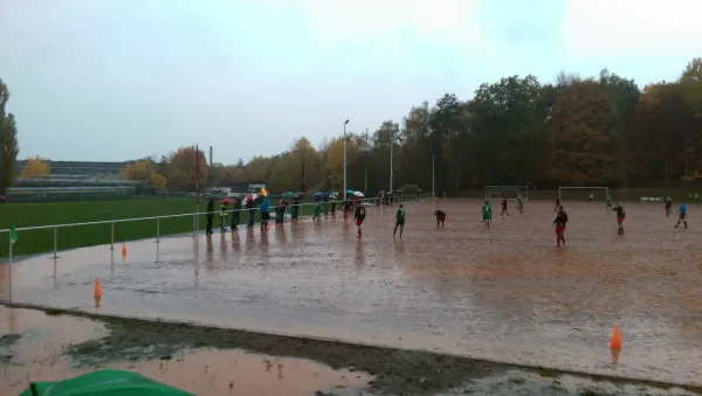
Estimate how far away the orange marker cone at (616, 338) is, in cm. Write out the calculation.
Edges: (615, 324), (615, 349)
Physical size ≈ 28.2 cm
Size in pixels = 349 - 324 = 25 px
Focal length ≈ 560 px
Depth = focal length · physical size / size in pixels = 560 · 28.2 / 25 = 631.7 cm
